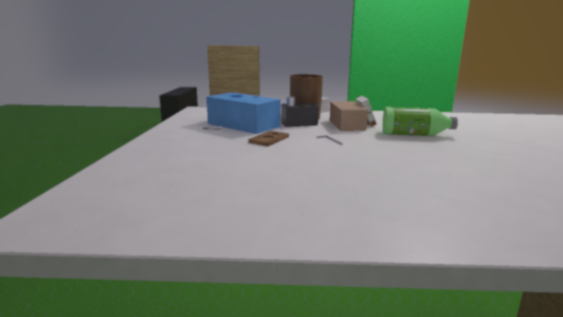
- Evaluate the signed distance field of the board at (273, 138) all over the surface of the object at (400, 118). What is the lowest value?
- 9 in
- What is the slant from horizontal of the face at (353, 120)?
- 90°
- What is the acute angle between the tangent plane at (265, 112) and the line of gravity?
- 0°
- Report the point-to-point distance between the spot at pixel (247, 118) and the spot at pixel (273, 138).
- 4 in
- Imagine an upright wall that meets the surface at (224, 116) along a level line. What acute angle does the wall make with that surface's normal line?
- 90°
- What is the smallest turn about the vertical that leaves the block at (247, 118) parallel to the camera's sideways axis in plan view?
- 37°
